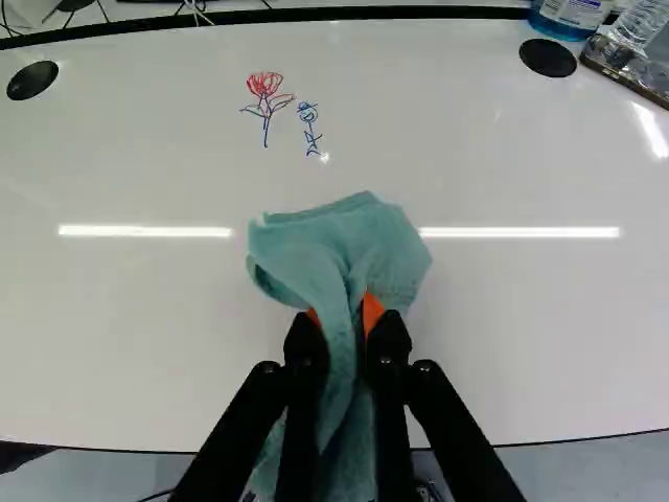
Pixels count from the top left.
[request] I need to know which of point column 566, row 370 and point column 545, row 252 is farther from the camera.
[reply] Point column 545, row 252
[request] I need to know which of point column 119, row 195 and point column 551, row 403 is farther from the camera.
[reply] Point column 119, row 195
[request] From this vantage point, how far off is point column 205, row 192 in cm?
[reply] 30.6 cm
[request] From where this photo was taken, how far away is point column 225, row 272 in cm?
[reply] 27.3 cm
